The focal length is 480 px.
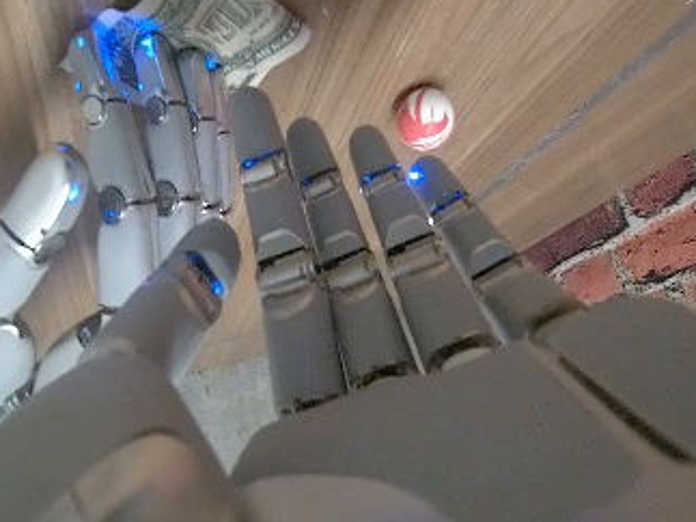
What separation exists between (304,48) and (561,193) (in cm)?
43.9

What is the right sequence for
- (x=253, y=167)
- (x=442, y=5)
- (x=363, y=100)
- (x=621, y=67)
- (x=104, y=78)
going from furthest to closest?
(x=621, y=67)
(x=363, y=100)
(x=442, y=5)
(x=104, y=78)
(x=253, y=167)

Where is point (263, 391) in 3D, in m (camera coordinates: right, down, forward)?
(-0.168, 0.233, 0.924)

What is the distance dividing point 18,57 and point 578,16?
10.73 inches

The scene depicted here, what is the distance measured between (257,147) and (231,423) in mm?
839

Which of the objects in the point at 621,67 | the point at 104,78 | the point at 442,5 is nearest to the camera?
the point at 104,78

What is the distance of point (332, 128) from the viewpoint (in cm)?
29.0

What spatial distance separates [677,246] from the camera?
61.0cm

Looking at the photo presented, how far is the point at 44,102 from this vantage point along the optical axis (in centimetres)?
19.1

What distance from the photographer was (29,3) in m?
0.151

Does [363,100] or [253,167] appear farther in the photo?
[363,100]

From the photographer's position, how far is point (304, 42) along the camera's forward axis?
21.3 centimetres

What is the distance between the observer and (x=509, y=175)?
1.525ft

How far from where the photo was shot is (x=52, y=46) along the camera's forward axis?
0.170 m

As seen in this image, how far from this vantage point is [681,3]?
0.971 ft

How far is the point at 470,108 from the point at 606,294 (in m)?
0.476

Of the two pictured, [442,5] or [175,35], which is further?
[442,5]

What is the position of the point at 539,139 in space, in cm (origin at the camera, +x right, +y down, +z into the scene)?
(15.3, -9.1, 41.1)

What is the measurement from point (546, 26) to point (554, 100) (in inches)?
3.65

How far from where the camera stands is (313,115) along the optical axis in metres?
0.269

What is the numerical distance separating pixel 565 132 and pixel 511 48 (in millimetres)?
163

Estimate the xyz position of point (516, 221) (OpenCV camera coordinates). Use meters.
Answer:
(0.203, -0.046, 0.619)

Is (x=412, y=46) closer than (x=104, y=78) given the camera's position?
No
